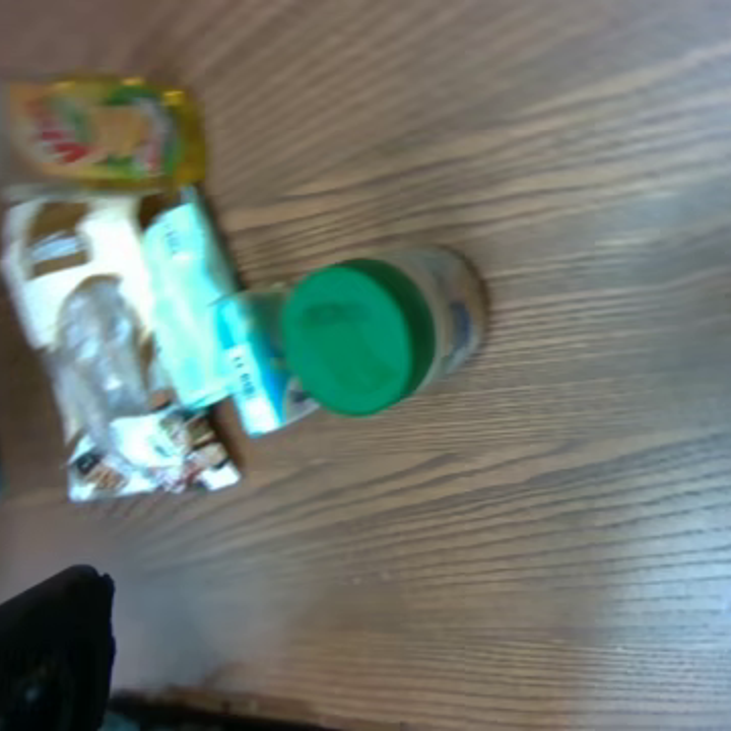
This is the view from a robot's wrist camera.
Approaching the green-lidded jar to sweep it apart from the bottle at pixel [70, 133]: come at it from the right or left, in camera terms? Format: JSON
Answer: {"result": "left"}
Would pushing the bottle at pixel [70, 133] to the left, as seen from the camera, move it toward the green-lidded jar? Format: JSON
Answer: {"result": "no"}
Viewing this photo on a small screen that starts at the top and scrolls down, which of the bottle at pixel [70, 133] or the green-lidded jar comes into view last? Format: JSON
Answer: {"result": "the green-lidded jar"}
Cutting away the image from the bottom up, is the green-lidded jar gone before the bottle at pixel [70, 133]? Format: JSON
Answer: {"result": "yes"}
